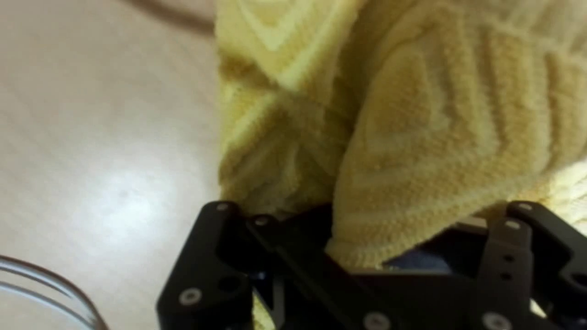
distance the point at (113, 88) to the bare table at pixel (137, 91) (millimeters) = 9
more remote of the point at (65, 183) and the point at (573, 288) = point at (65, 183)
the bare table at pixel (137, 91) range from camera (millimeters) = 131
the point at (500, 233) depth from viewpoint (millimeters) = 106
